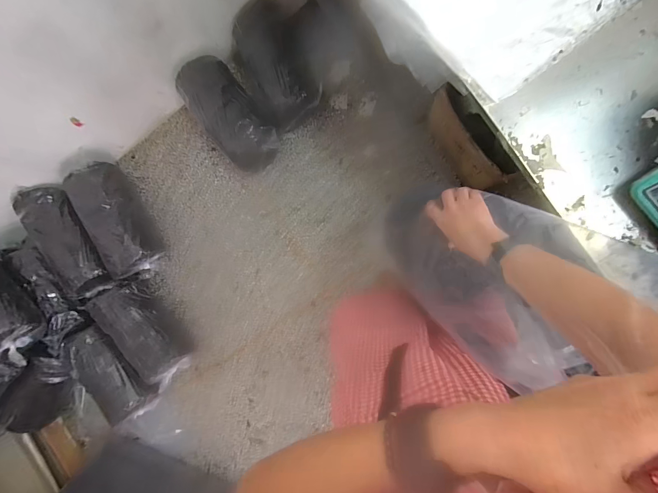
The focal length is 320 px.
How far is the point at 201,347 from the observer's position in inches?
53.32

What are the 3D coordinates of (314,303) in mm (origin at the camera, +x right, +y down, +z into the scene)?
(-57, 230, 1292)

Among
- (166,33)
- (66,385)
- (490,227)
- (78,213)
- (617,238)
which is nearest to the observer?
(490,227)

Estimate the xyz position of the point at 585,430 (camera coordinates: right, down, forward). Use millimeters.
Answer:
(142, 102, 178)

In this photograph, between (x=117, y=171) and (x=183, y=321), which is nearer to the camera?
(x=117, y=171)

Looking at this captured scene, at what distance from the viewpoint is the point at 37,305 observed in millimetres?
1220

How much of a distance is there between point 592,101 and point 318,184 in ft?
2.888

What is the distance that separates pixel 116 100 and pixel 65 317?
33.06 inches

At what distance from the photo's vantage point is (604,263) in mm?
547

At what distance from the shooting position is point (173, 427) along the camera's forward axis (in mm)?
1350

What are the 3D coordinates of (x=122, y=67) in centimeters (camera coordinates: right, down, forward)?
(-68.2, -59.3, 106.4)

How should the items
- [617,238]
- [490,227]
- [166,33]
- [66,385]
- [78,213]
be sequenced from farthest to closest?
[66,385], [78,213], [166,33], [617,238], [490,227]

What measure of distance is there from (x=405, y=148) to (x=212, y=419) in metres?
1.355

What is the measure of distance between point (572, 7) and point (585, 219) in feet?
1.144

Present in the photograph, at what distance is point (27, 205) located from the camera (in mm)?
1214

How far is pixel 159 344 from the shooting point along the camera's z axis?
1205 millimetres

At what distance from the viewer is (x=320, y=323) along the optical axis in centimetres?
130.2

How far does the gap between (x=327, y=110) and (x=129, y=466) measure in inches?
62.98

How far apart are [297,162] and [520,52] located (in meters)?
0.863

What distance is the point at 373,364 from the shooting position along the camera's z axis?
546 millimetres

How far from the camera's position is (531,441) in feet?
0.624

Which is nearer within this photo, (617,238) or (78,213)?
(617,238)

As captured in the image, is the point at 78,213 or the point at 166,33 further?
the point at 78,213
